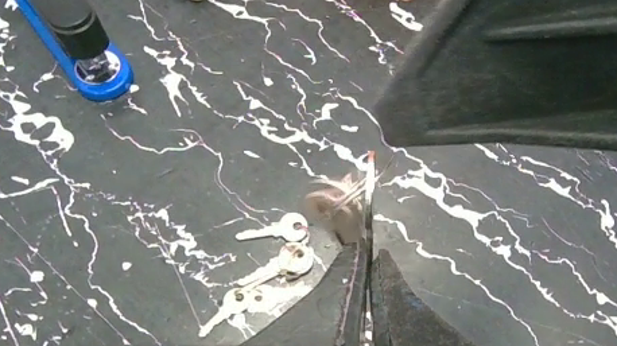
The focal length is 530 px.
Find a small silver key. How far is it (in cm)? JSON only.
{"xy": [236, 302], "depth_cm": 30.7}
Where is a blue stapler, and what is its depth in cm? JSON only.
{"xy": [62, 16], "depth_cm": 30.6}
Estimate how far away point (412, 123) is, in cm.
12.2
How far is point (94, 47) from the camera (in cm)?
31.8
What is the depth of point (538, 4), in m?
0.100
